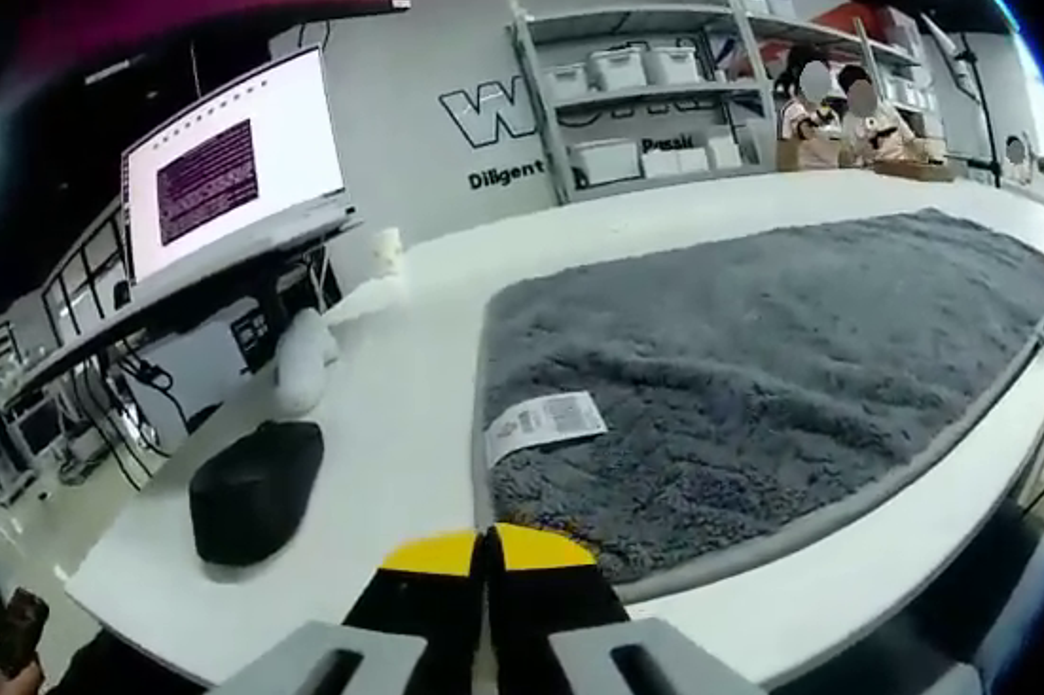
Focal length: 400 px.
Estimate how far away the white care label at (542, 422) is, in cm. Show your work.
Physical span ~ 5.2 cm
Edge pixels: (483, 440), (596, 407)
Span in pixels = sqrt((596 - 483)**2 + (440 - 407)**2) = 118 px
Distance from the camera = focal length * physical span / span in pixels = 400 * 5.2 / 118 = 17.6 cm
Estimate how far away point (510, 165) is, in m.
2.623
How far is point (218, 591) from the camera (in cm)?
12.0
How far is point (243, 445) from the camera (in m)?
0.177
